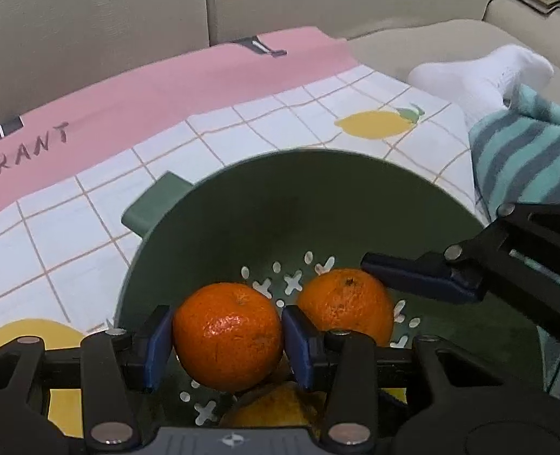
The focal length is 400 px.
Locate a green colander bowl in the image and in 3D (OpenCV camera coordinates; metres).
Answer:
(284, 205), at (0.003, -0.012, 0.216)

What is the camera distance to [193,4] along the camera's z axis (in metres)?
0.374

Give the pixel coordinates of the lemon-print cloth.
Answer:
(14, 248)

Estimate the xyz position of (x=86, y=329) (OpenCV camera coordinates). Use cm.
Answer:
(-10.5, 5.7, 20.0)

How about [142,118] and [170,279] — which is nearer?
[170,279]

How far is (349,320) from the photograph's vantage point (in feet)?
0.506

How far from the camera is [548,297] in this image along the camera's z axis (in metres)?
0.104

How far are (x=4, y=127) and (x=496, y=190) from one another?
420mm

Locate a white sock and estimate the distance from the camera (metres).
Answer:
(485,75), 0.391 metres

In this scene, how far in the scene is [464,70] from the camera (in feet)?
1.302

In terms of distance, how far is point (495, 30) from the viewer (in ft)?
2.273

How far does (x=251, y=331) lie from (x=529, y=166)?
0.817 feet

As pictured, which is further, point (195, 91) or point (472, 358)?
point (195, 91)

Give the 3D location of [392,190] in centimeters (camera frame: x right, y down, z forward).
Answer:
(6.2, -2.0, 21.5)

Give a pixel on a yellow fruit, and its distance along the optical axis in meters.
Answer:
(274, 408), 0.147 meters

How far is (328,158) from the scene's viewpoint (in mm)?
203

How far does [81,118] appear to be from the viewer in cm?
29.8

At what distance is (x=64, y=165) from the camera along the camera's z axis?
0.885 feet

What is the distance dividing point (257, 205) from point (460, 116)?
242 mm

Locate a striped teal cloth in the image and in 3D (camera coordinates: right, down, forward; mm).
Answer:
(555, 162), at (200, -45, 239)

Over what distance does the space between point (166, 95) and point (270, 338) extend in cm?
26.2

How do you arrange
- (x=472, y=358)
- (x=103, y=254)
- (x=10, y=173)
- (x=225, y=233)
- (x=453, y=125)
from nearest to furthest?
(x=472, y=358)
(x=225, y=233)
(x=103, y=254)
(x=10, y=173)
(x=453, y=125)
